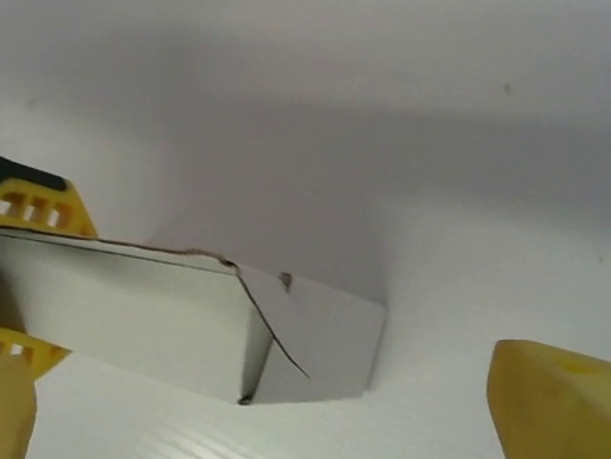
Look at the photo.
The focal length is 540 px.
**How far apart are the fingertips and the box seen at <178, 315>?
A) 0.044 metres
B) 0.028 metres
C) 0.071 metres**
C

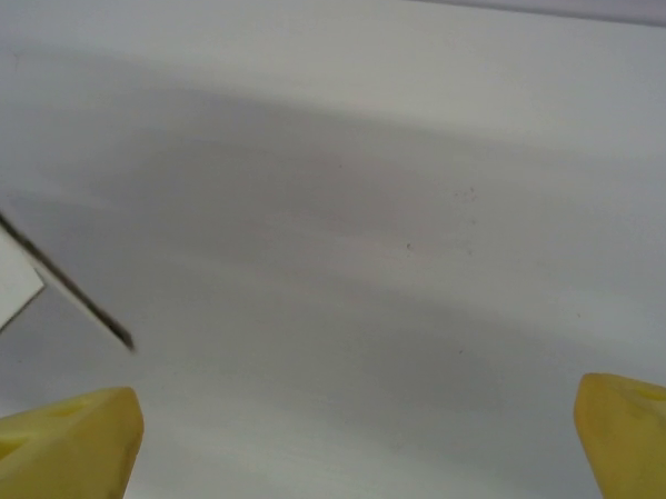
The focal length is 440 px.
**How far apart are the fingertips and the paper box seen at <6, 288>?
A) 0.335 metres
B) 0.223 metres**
A

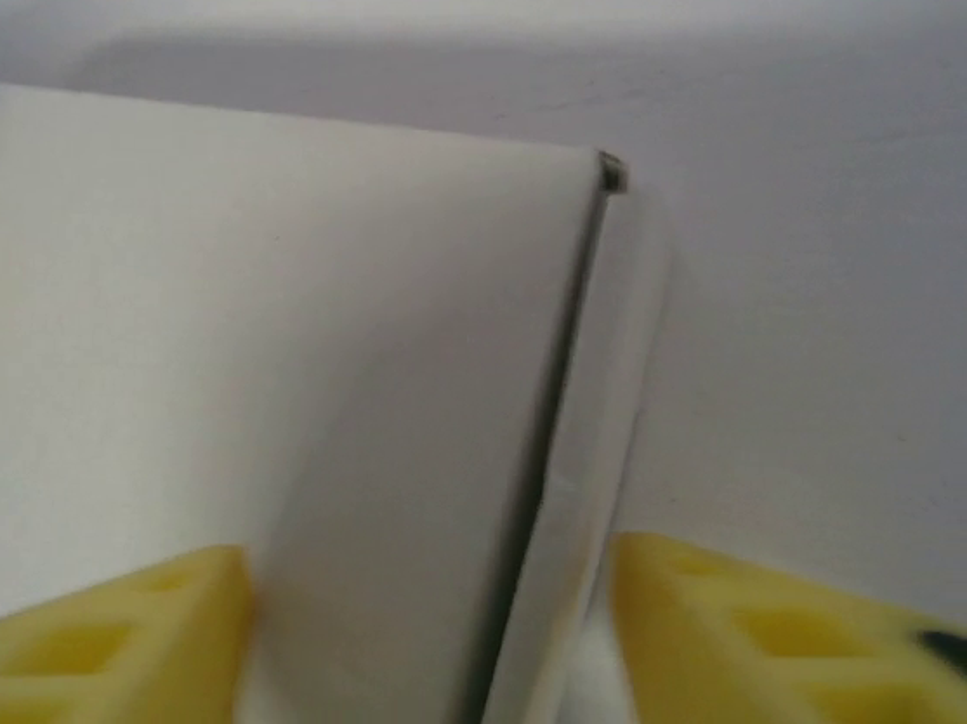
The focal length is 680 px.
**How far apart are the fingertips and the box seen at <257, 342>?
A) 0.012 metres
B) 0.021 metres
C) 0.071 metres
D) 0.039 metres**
D

